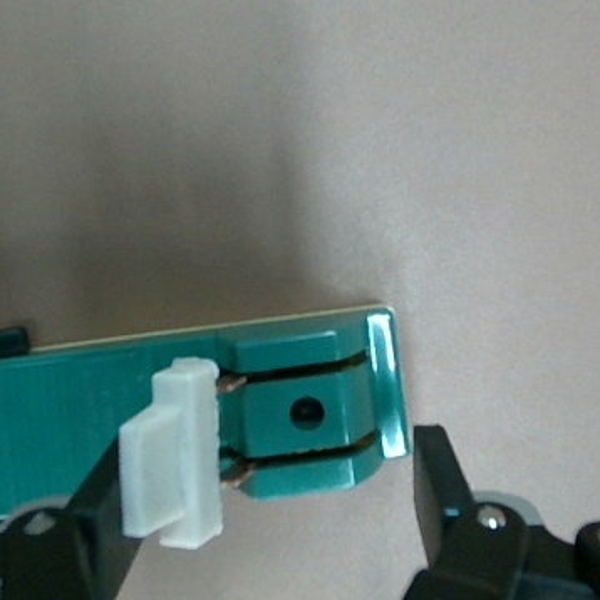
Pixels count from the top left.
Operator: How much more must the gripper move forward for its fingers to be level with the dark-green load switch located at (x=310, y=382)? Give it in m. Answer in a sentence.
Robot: In the pointing direction, the distance still to close between the jaws and the dark-green load switch located at (x=310, y=382) is 0.005 metres.
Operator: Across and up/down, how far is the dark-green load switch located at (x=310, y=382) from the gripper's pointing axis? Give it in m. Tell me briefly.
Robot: The gripper should go 0.007 metres right and 0.020 metres up.
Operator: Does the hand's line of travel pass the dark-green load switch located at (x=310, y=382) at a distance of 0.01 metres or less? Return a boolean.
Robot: False
